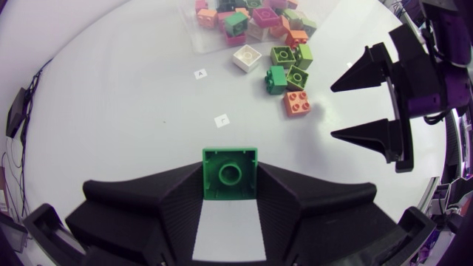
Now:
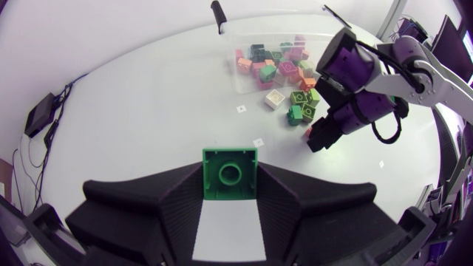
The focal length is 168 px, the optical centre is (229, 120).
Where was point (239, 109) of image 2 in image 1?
[198, 75]
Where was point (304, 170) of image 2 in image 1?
[288, 159]
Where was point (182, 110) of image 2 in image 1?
[130, 83]
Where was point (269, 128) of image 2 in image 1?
[239, 100]
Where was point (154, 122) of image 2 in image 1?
[101, 102]
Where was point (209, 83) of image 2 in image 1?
[163, 45]
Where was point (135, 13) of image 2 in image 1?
out of view
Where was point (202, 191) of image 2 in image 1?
on the gripper
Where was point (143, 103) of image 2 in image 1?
[92, 81]
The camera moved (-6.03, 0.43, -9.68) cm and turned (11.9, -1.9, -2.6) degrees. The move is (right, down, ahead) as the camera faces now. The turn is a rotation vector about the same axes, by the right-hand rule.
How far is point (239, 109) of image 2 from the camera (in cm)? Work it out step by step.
Match in image 1: (198, 75)
Lens distortion: small
Without the rotation = (198, 75) rotated by (-11.9, 1.9, 2.6) degrees = (206, 110)
Shift in x = 206 − 239 = -33 px
Pixels from centre = 206 − 229 = -23 px
Depth = (focal length × move right − pixels from centre × move ahead) ÷ shift = (168 × (-6.03) − (-23) × (-9.68)) ÷ (-33) = (-1013.04 − 222.64) ÷ (-33) = -1235.68 ÷ (-33) = 37.4 cm
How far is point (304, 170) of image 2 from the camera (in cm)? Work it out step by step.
Match in image 1: (288, 159)
Lens distortion: too large to triangulate
Depth by eye ≈ 29.7 cm
